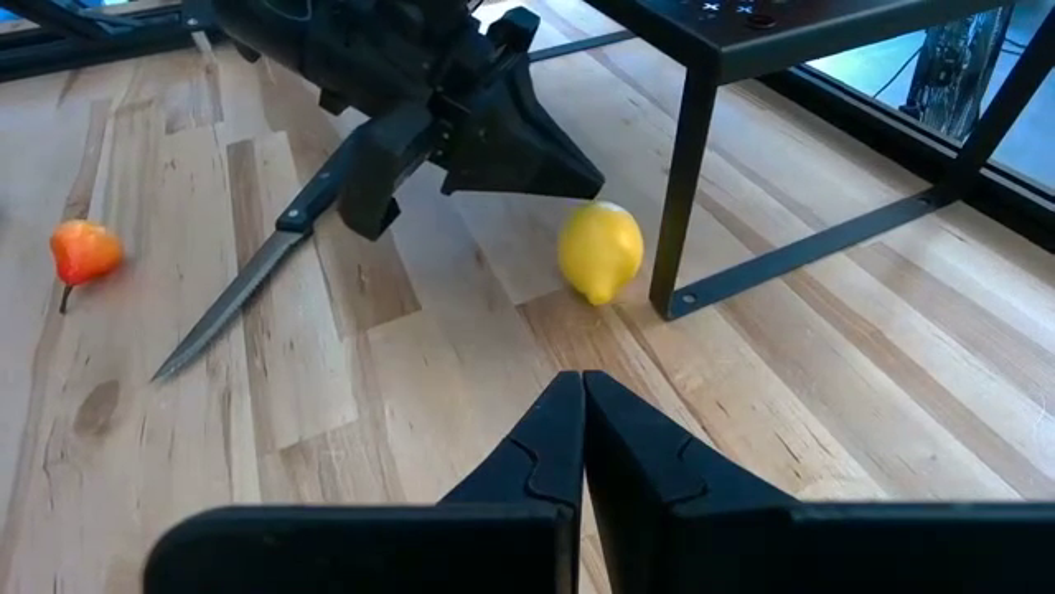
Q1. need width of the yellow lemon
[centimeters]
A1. 4.6 centimetres

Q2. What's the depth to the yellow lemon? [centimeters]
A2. 26.2 centimetres

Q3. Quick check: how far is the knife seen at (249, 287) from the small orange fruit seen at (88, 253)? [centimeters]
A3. 9.3 centimetres

